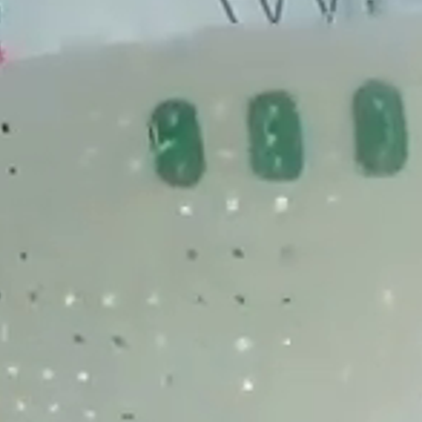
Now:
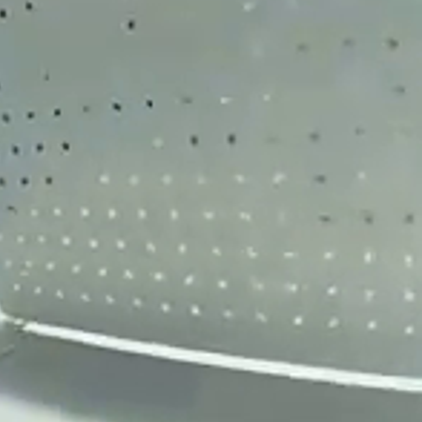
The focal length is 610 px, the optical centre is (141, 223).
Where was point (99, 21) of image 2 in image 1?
out of view
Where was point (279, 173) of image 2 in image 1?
[130, 410]
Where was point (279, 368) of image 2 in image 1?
out of view
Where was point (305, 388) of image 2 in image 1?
out of view
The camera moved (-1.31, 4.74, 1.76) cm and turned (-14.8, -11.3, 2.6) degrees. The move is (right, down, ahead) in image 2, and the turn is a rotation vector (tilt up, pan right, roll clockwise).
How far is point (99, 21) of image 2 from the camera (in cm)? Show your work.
Same point in image 1: out of view, so can't triangulate
Estimated depth ≈ 37.0 cm
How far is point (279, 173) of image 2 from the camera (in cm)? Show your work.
Same point in image 1: (130, 410)
Lens distortion: too large to triangulate
Estimated depth ≈ 35.6 cm
